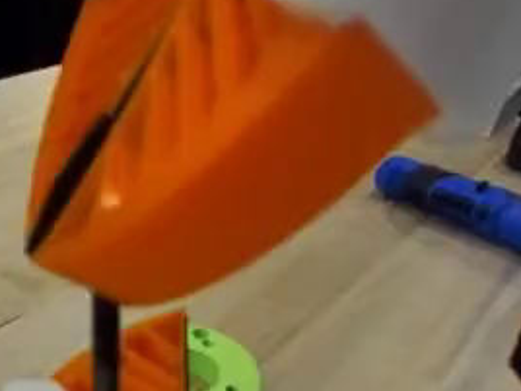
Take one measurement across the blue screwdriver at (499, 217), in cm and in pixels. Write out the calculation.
Real span: about 4.3 cm
Edge pixels: (491, 241), (509, 190)
Span in pixels = sqrt((509 - 491)^2 + (241 - 190)^2) = 54 px
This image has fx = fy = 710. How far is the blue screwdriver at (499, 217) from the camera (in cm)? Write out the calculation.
Distance from the camera = focal length * real span / span in pixels = 710 * 4.3 / 54 = 56.5 cm
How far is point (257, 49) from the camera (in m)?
0.085
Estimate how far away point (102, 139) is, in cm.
10.8
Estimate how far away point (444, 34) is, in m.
0.082
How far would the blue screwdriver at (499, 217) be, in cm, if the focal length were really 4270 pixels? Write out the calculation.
Distance from the camera = focal length * real span / span in pixels = 4270 * 4.3 / 54 = 340.0 cm
